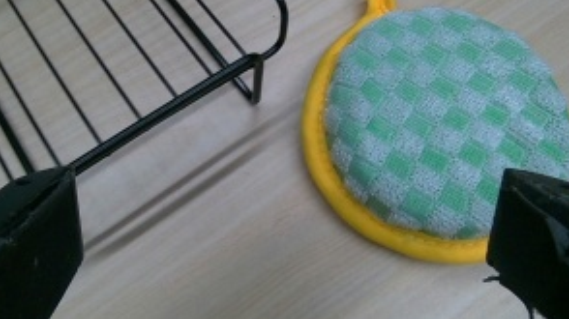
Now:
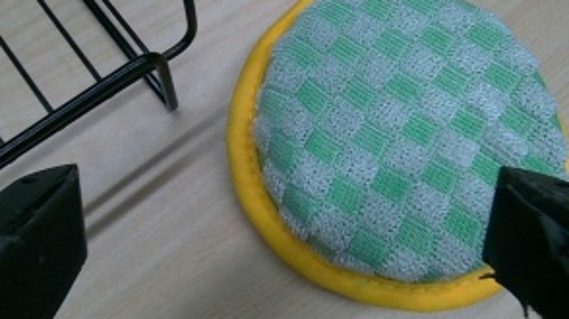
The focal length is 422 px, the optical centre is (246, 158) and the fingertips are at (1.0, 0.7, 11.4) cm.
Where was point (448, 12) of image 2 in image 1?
[477, 31]
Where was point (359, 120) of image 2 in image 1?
[408, 110]
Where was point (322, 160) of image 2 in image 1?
[379, 138]
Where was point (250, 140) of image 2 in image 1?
[321, 125]
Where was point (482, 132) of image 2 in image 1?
[507, 122]
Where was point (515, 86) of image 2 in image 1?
[533, 87]
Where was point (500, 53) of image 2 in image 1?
[520, 62]
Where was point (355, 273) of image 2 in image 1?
[404, 230]
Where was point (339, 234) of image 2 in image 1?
[394, 194]
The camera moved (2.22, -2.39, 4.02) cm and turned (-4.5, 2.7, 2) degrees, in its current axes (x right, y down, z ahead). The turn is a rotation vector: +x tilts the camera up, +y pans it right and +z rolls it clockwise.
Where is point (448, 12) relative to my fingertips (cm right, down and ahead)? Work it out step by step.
Same point in image 1: (477, 31)
Lens distortion: small
Corrected for the turn = (477, 31) rotated by (4.5, -2.7, -2) degrees = (453, -10)
Shift in y = -10 − 12 = -22 px
Pixels from centre = -10 − 158 = -168 px
Depth = (focal length × move down − pixels from centre × move ahead) ÷ shift = (422 × (-2.39) − (-168) × 4.02) ÷ (-22) = (-1008.58 − (-675.36)) ÷ (-22) = -333.22 ÷ (-22) = 15.1 cm
Right of the camera = (x − centre x) × depth ÷ focal length = (448 − 246) × 15.1 ÷ 422 = 7.2 cm
Down from the camera = (y − centre y) × depth ÷ focal length = (12 − 158) × 15.1 ÷ 422 = -5.2 cm
Offset = (right, down, depth) − fingertips = (7.2, -5.2, 15.1) − (1.0, 0.7, 11.4) = (6.2, -5.9, 3.7) cm
Would closing now pinch that exact spot? no
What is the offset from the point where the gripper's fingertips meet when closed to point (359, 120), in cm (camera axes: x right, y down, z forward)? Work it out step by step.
Same point in image 1: (408, 110)
Lens distortion: small
Corrected for the turn = (408, 110) rotated by (4.5, -2.7, -2) degrees = (385, 72)
Shift in y = 72 − 120 = -48 px
Pixels from centre = 72 − 158 = -86 px
Depth = (focal length × move down − pixels from centre × move ahead) ÷ shift = (422 × (-2.39) − (-86) × 4.02) ÷ (-48) = (-1008.58 − (-345.72)) ÷ (-48) = -662.86 ÷ (-48) = 13.8 cm
Right of the camera = (x − centre x) × depth ÷ focal length = (359 − 246) × 13.8 ÷ 422 = 3.7 cm
Down from the camera = (y − centre y) × depth ÷ focal length = (120 − 158) × 13.8 ÷ 422 = -1.2 cm
Offset = (right, down, depth) − fingertips = (3.7, -1.2, 13.8) − (1.0, 0.7, 11.4) = (2.7, -1.9, 2.4) cm
Would closing now pinch that exact spot? no
